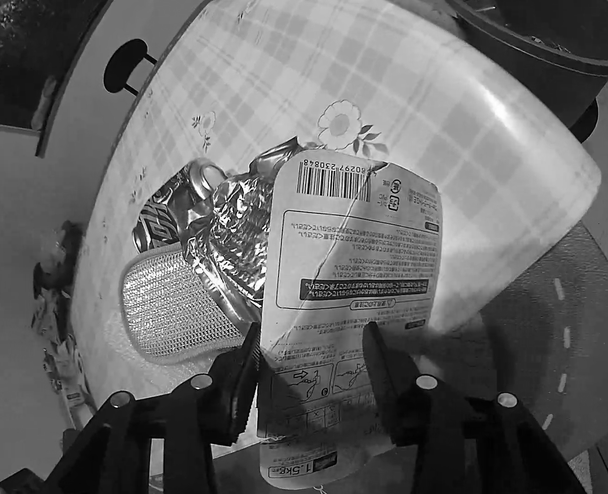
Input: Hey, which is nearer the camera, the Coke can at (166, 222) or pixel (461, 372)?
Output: pixel (461, 372)
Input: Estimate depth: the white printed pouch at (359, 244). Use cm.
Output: 10.9 cm
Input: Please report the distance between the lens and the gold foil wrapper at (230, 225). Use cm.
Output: 18.3 cm
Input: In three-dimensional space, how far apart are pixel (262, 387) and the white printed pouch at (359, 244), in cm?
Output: 6.8 cm
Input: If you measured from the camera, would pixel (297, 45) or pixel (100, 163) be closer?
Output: pixel (297, 45)
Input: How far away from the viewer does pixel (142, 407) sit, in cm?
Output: 6.7 cm
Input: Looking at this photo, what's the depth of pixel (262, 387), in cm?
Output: 10.1 cm
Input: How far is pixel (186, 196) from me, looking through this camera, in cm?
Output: 23.3 cm
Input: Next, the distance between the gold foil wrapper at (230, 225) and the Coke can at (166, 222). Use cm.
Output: 9.0 cm
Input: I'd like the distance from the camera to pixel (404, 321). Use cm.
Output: 13.1 cm
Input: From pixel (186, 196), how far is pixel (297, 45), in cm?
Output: 17.1 cm
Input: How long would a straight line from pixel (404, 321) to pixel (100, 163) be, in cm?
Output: 154.4 cm
